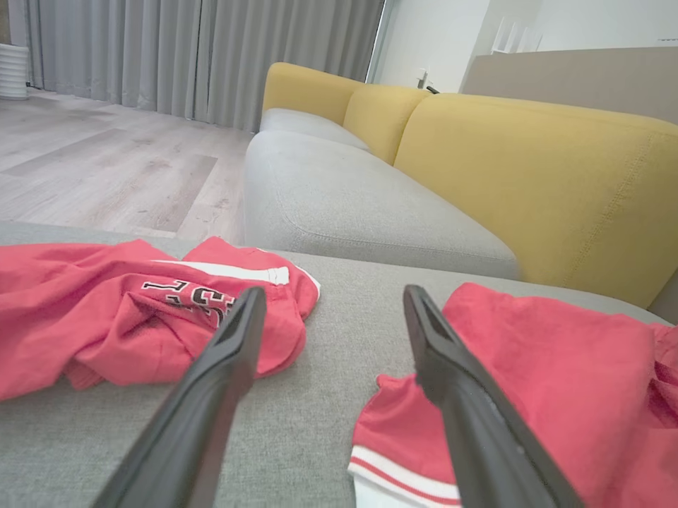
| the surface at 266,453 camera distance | 0.6 feet. |
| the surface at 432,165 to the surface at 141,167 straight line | 4.6 feet. |
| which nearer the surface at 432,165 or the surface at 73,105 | The surface at 432,165. |
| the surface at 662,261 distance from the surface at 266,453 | 3.0 feet. |
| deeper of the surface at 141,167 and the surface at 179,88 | The surface at 179,88. |
